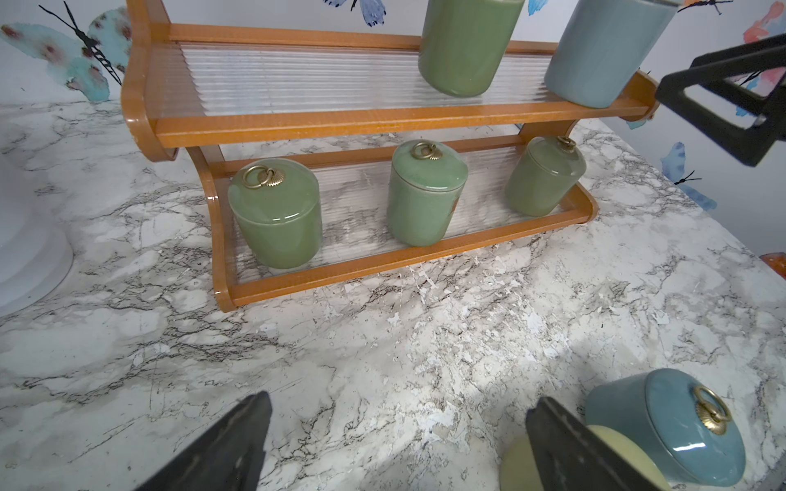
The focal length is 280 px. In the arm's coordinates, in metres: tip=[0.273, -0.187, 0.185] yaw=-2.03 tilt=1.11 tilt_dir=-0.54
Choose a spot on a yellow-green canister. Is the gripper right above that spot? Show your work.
Yellow-green canister: pixel (552, 164)
Spot straight below the gripper: (361, 442)
Error right in the picture ≈ 0.202 m
Error up in the picture ≈ 0.258 m
Picture right, in the arm's axes = (cos(yaw), sin(yaw)) = (cos(-2.03), sin(-2.03)) = (-0.443, -0.896)
Picture up, in the arm's axes = (-sin(yaw), cos(yaw)) = (0.896, -0.443)
Move = error right * picture right + error up * picture up = 0.202 * (-0.443, -0.896) + 0.258 * (0.896, -0.443) = (0.142, -0.295) m
Target = tip + move = (0.273, -0.187) + (0.142, -0.295) = (0.415, -0.482) m
Distance to move = sqrt(0.142^2 + (-0.295)^2) = 0.327 m
Lined up (within 0.02 m)? 0.327 >= 0.02, so no
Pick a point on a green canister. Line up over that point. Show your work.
Green canister: pixel (430, 171)
Spot straight below the gripper: (361, 442)
Error right in the picture ≈ 0.042 m
Error up in the picture ≈ 0.201 m
Picture right, in the arm's axes = (cos(yaw), sin(yaw)) = (cos(-2.03), sin(-2.03)) = (-0.443, -0.896)
Picture up, in the arm's axes = (-sin(yaw), cos(yaw)) = (0.896, -0.443)
Move = error right * picture right + error up * picture up = 0.042 * (-0.443, -0.896) + 0.201 * (0.896, -0.443) = (0.161, -0.127) m
Target = tip + move = (0.273, -0.187) + (0.161, -0.127) = (0.434, -0.314) m
Distance to move = sqrt(0.161^2 + (-0.127)^2) = 0.205 m
Lined up to begin with (within 0.02 m)? 0.205 >= 0.02, so no
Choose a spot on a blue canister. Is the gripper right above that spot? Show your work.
Blue canister: pixel (659, 406)
Spot straight below the gripper: (361, 442)
Error right in the picture ≈ 0.222 m
Error up in the picture ≈ 0.020 m
Picture right, in the arm's axes = (cos(yaw), sin(yaw)) = (cos(-2.03), sin(-2.03)) = (-0.443, -0.896)
Picture up, in the arm's axes = (-sin(yaw), cos(yaw)) = (0.896, -0.443)
Move = error right * picture right + error up * picture up = 0.222 * (-0.443, -0.896) + 0.020 * (0.896, -0.443) = (-0.080, -0.208) m
Target = tip + move = (0.273, -0.187) + (-0.080, -0.208) = (0.193, -0.395) m
Distance to move = sqrt((-0.080)^2 + (-0.208)^2) = 0.223 m
Lined up (within 0.02 m)? 0.223 >= 0.02, so no
